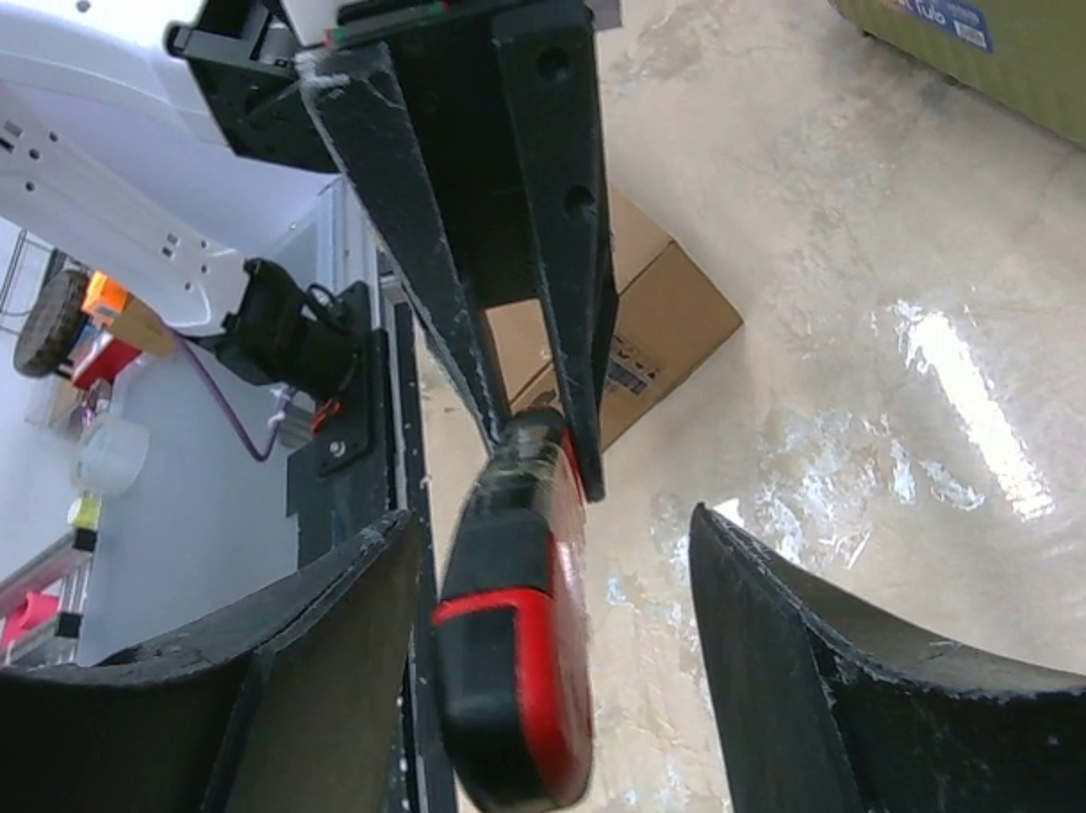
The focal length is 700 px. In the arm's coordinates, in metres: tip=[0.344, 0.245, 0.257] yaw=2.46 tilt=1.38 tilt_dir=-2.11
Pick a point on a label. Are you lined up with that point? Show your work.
Label: pixel (974, 31)
Spot straight below the gripper: (551, 523)
Error right in the image ~ 0.122 m
Error up in the image ~ 0.257 m
Image right, in the arm's axes = (cos(yaw), sin(yaw)) = (cos(2.46), sin(2.46)) = (-0.777, 0.630)
Image up, in the arm's axes = (-sin(yaw), cos(yaw)) = (-0.630, -0.777)
Move = error right * image right + error up * image up = 0.122 * (-0.777, 0.630) + 0.257 * (-0.630, -0.777) = (-0.257, -0.123) m
Goal = tip + move = (0.344, 0.245) + (-0.257, -0.123) = (0.087, 0.122) m
Distance to move = sqrt((-0.257)**2 + (-0.123)**2) = 0.285 m
Lined up (within 0.02 m)? 0.285 >= 0.02, so no
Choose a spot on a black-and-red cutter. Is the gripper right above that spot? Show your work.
Black-and-red cutter: pixel (510, 624)
Spot straight below the gripper: (551, 523)
Error right in the image ~ 0.024 m, ignoring height (the point only appears left of the landing spot because of the viewpoint)
Error up in the image ~ -0.032 m
Image right, in the arm's axes = (cos(yaw), sin(yaw)) = (cos(2.46), sin(2.46)) = (-0.777, 0.630)
Image up, in the arm's axes = (-sin(yaw), cos(yaw)) = (-0.630, -0.777)
Move = error right * image right + error up * image up = 0.024 * (-0.777, 0.630) + (-0.032) * (-0.630, -0.777) = (0.002, 0.040) m
Goal = tip + move = (0.344, 0.245) + (0.002, 0.040) = (0.346, 0.285) m
Distance to move = sqrt(0.002**2 + 0.040**2) = 0.040 m
Lined up (within 0.02 m)? 0.040 >= 0.02, so no
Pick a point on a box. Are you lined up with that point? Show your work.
Box: pixel (676, 320)
Spot straight below the gripper: (551, 523)
Error right in the image ~ -0.050 m, ignoring height (the point only appears right of the landing spot because of the viewpoint)
Error up in the image ~ 0.186 m
Image right, in the arm's axes = (cos(yaw), sin(yaw)) = (cos(2.46), sin(2.46)) = (-0.777, 0.630)
Image up, in the arm's axes = (-sin(yaw), cos(yaw)) = (-0.630, -0.777)
Move = error right * image right + error up * image up = -0.050 * (-0.777, 0.630) + 0.186 * (-0.630, -0.777) = (-0.078, -0.176) m
Goal = tip + move = (0.344, 0.245) + (-0.078, -0.176) = (0.266, 0.069) m
Distance to move = sqrt((-0.078)**2 + (-0.176)**2) = 0.193 m
Lined up (within 0.02 m)? 0.193 >= 0.02, so no
